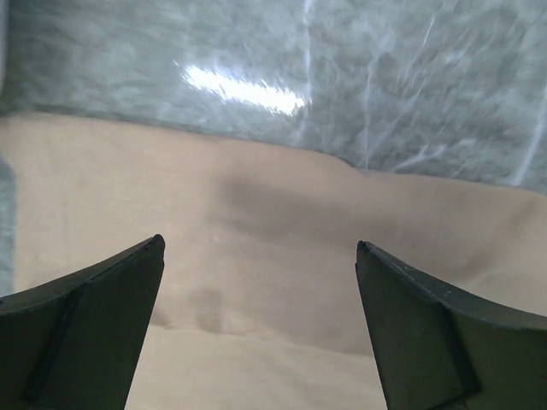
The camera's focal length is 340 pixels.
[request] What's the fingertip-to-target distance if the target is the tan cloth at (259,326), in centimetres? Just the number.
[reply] 9.8
